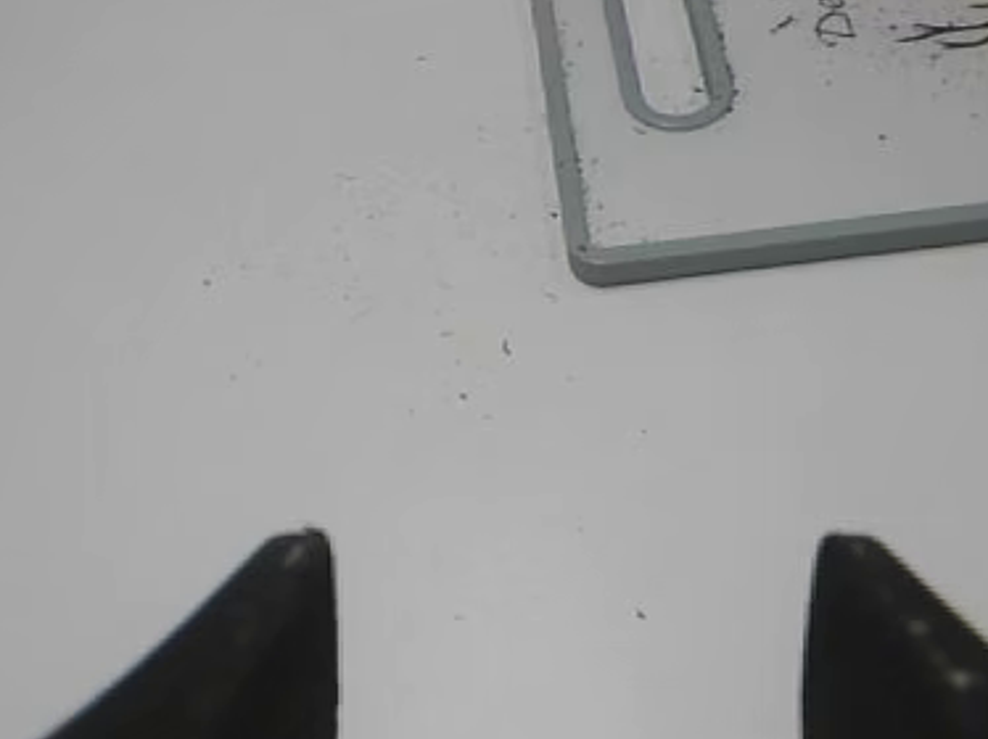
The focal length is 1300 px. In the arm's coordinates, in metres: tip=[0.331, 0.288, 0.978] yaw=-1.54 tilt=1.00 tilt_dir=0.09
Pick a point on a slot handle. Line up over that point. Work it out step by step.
Slot handle: at (659, 32)
Going straight down, the gripper lands: below the picture
Error right in the picture ≈ 0.019 m
Error up in the picture ≈ 0.321 m
Picture right, in the arm's axes = (cos(yaw), sin(yaw)) = (cos(-1.54), sin(-1.54)) = (0.031, -1.000)
Picture up, in the arm's axes = (-sin(yaw), cos(yaw)) = (1.000, 0.031)
Move = error right × picture right + error up × picture up = 0.019 × (0.031, -1.000) + 0.321 × (1.000, 0.031) = (0.322, -0.009) m
Target = tip + move = (0.331, 0.288) + (0.322, -0.009) = (0.653, 0.279) m
Distance to move = √(0.322² + (-0.009)²) = 0.322 m
Lined up before moving (within 0.02 m)? 0.322 ≥ 0.02, so no
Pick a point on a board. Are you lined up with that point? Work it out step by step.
Board: at (751, 217)
Going straight down, the gripper lands: below the picture
Error right in the picture ≈ 0.046 m
Error up in the picture ≈ 0.227 m
Picture right, in the arm's axes = (cos(yaw), sin(yaw)) = (cos(-1.54), sin(-1.54)) = (0.031, -1.000)
Picture up, in the arm's axes = (-sin(yaw), cos(yaw)) = (1.000, 0.031)
Move = error right × picture right + error up × picture up = 0.046 × (0.031, -1.000) + 0.227 × (1.000, 0.031) = (0.228, -0.039) m
Target = tip + move = (0.331, 0.288) + (0.228, -0.039) = (0.559, 0.249) m
Distance to move = √(0.228² + (-0.039)²) = 0.231 m
Lined up (within 0.02 m)? 0.231 ≥ 0.02, so no
